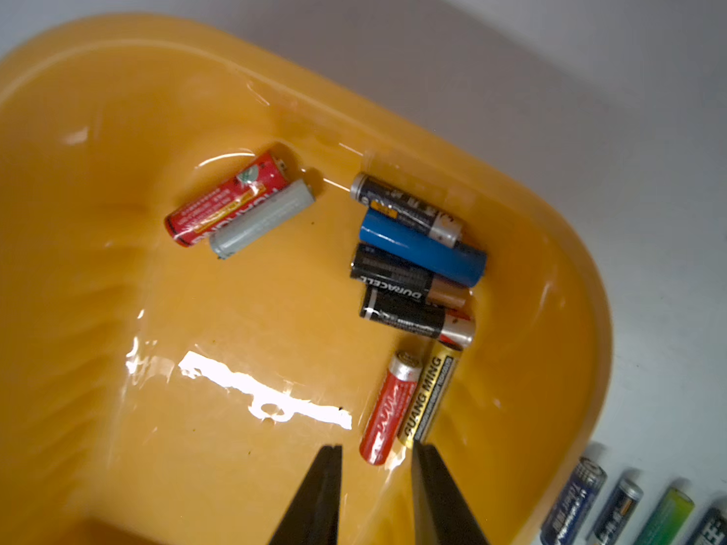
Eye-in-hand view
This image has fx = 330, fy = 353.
- Hey, which is nearer the camera, the red battery seen at (250, 187) or the dark blue battery seen at (580, 490)? Reply in plain English.
- Pretty sure it's the red battery.
- What would the red battery seen at (250, 187) measure tip to tip? Give it in centimeters. No need to be exact. Reply in plain English.
- Looks like 5cm.
- Estimate the camera's range to the gold battery seen at (443, 357). Give it in centimeters. No need to be exact. Reply in plain English.
- 14cm.
